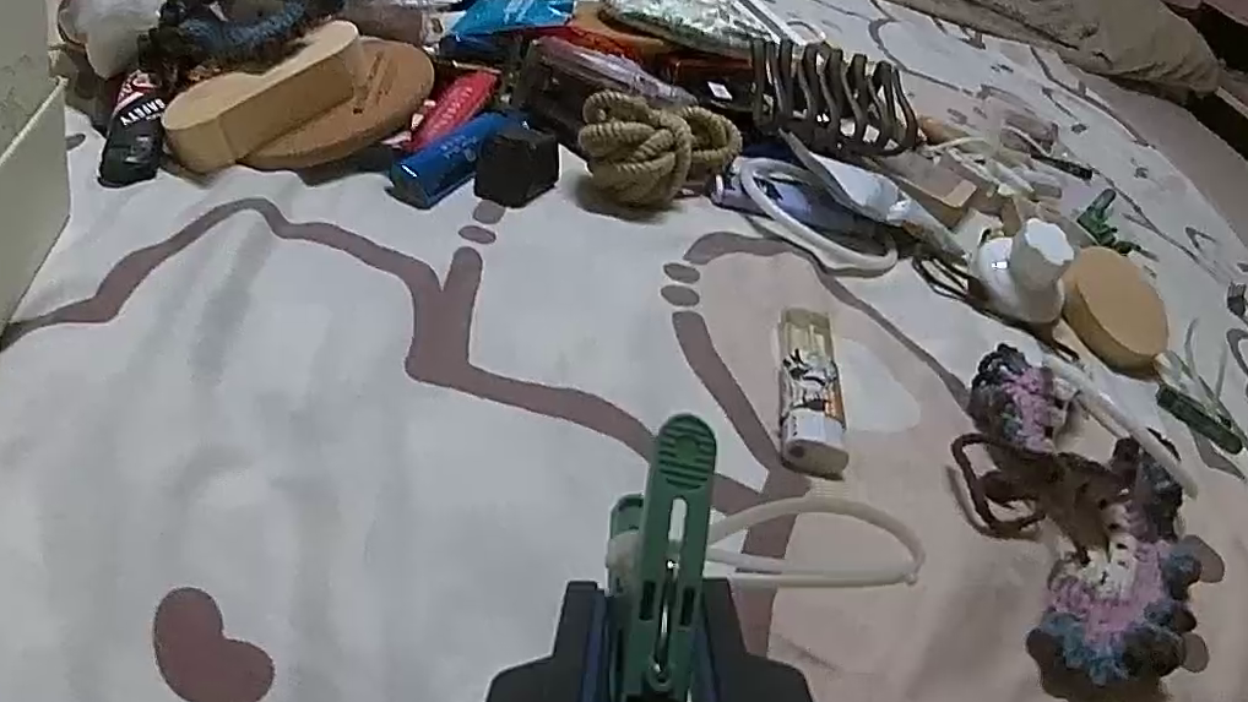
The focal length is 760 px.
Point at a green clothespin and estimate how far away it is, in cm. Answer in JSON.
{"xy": [651, 599], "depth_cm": 10.5}
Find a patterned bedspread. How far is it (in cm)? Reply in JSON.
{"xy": [291, 455], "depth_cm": 16.7}
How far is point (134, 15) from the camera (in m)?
0.246
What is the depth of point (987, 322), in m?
0.313
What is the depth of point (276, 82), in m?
0.249
